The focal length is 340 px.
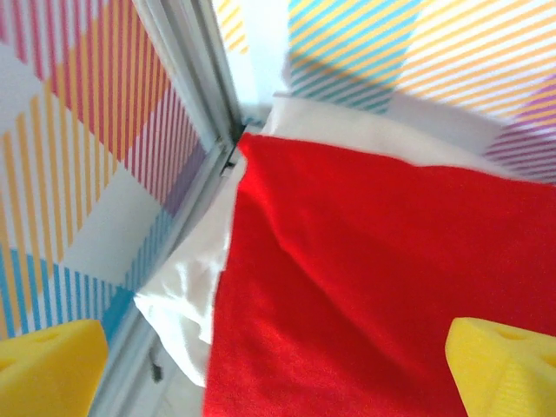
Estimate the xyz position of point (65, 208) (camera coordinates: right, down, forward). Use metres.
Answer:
(-0.140, 0.000, 0.229)

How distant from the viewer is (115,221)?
284mm

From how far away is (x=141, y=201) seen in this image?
12.16 inches

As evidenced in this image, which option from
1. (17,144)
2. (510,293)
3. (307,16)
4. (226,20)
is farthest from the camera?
(226,20)

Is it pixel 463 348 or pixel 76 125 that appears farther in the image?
pixel 76 125

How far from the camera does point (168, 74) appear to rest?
0.286 metres

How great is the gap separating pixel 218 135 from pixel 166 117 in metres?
0.083

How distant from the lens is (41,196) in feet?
0.679

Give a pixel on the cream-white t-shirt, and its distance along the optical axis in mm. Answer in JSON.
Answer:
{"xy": [186, 295], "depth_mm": 251}

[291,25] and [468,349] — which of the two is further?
[291,25]

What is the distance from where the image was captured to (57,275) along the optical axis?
9.46 inches

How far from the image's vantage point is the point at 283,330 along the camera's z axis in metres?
0.220

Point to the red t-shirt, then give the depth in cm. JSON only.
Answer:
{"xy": [373, 261], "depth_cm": 22.4}

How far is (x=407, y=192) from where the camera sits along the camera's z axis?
242mm

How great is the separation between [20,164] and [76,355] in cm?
15.4

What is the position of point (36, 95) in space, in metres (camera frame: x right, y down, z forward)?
(-0.129, -0.062, 0.184)

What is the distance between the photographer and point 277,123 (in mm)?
299

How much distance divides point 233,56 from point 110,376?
306 millimetres

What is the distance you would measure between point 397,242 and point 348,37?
0.148m
